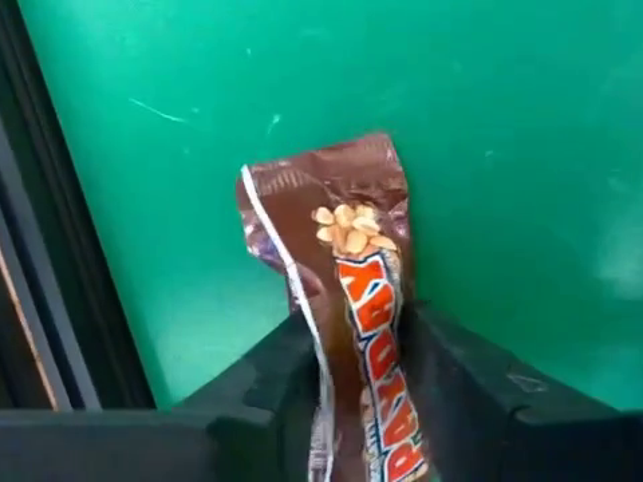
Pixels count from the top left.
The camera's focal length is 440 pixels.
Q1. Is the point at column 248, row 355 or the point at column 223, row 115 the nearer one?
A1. The point at column 248, row 355.

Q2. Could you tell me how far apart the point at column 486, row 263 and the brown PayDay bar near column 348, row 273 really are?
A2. Roughly 1.4 in.

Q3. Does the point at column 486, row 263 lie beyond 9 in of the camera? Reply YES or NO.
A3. NO.

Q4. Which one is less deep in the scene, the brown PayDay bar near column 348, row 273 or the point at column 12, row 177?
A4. The brown PayDay bar near column 348, row 273.

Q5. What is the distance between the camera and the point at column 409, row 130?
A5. Roughly 4.0 in.

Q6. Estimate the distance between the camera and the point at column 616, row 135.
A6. Roughly 3.5 in.

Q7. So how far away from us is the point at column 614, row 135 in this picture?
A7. Roughly 3.5 in.

